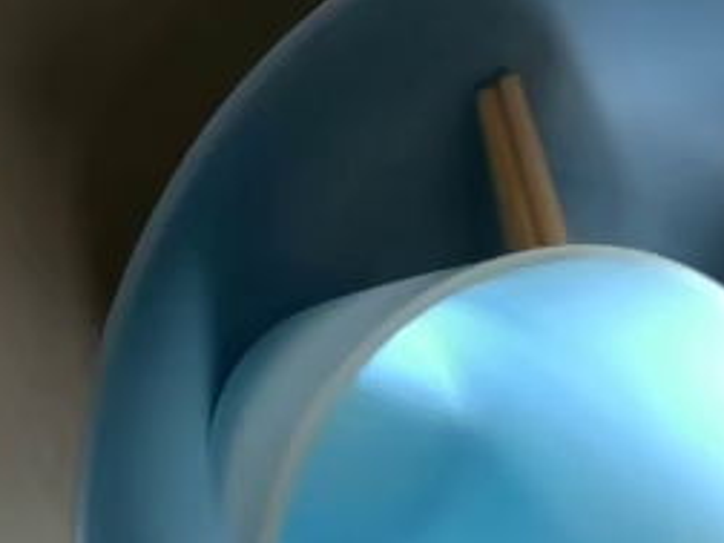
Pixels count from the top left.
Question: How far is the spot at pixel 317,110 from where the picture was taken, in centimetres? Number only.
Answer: 15.4

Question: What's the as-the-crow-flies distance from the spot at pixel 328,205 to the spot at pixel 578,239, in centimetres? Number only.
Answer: 6.3

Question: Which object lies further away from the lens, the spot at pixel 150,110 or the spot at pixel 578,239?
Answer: spot at pixel 578,239

